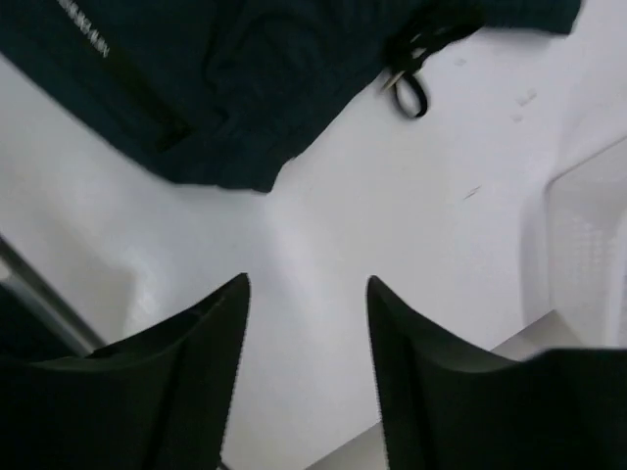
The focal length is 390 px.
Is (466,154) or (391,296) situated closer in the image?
(391,296)

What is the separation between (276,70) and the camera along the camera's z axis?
234 millimetres

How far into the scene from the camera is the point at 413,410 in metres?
0.073

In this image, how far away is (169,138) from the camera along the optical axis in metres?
0.220

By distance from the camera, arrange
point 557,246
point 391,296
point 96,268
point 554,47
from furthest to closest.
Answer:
1. point 557,246
2. point 554,47
3. point 96,268
4. point 391,296

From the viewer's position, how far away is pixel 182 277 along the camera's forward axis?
0.288 m

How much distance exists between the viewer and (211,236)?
0.927ft

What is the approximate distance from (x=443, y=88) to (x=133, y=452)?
30.6 cm

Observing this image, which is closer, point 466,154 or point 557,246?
point 466,154

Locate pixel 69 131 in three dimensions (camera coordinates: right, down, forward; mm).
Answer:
(-148, -59, 223)

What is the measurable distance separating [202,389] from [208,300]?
2.9 centimetres

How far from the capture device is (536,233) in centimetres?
41.5

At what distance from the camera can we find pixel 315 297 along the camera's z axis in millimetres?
343

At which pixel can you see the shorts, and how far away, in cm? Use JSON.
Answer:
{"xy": [225, 78], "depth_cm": 22.6}

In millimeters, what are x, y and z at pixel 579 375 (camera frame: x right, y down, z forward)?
(22, 12, 32)

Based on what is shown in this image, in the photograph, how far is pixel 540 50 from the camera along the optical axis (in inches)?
12.50

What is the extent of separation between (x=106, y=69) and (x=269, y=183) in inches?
4.31

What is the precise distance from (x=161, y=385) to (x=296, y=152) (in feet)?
0.664
